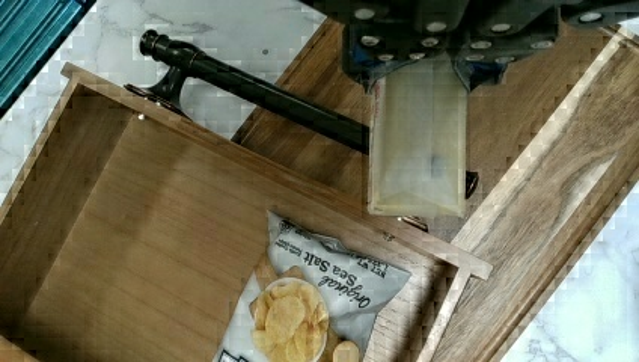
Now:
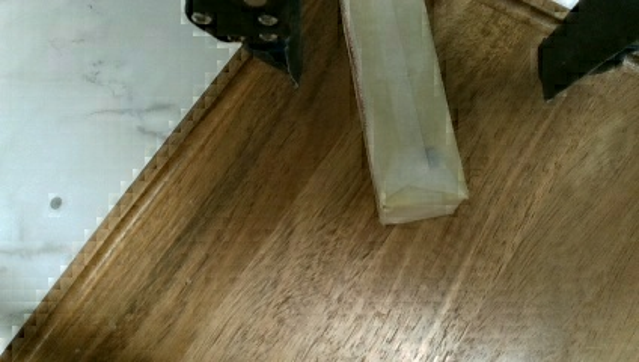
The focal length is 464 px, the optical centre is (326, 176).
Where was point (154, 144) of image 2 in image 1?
[313, 25]
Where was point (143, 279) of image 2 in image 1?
[314, 82]
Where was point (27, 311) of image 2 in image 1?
hidden
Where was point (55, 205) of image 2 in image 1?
[265, 52]
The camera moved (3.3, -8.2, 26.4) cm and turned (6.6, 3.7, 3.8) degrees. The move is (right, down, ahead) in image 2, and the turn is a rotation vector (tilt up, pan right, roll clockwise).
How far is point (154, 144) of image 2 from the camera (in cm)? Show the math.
Same point in image 1: (313, 25)
Lens distortion: small
With the camera's turn undone = (313, 25) rotated by (-6.6, -3.7, -3.8) degrees = (276, 84)
Parallax in x = 276 - 154 = 122 px
Pixels from centre = 276 - 326 = -50 px
Depth = (focal length * move right - pixels from centre * move ahead) / parallax = (464 * 3.3 - (-50) * 26.4) / 122 = (1531.2 - (-1320)) / 122 = 2851.2 / 122 = 23.4 cm
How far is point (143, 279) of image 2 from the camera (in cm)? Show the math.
Same point in image 1: (314, 82)
Lens distortion: small
With the camera's turn undone = (314, 82) rotated by (-6.6, -3.7, -3.8) degrees = (280, 138)
Parallax in y = 138 - 279 = -141 px
Pixels from centre = 138 - 176 = -38 px
Depth = (focal length * move down - pixels from centre * move ahead) / parallax = (464 * (-8.2) - (-38) * 26.4) / (-141) = (-3804.8 - (-1003.2)) / (-141) = -2801.6 / (-141) = 19.9 cm
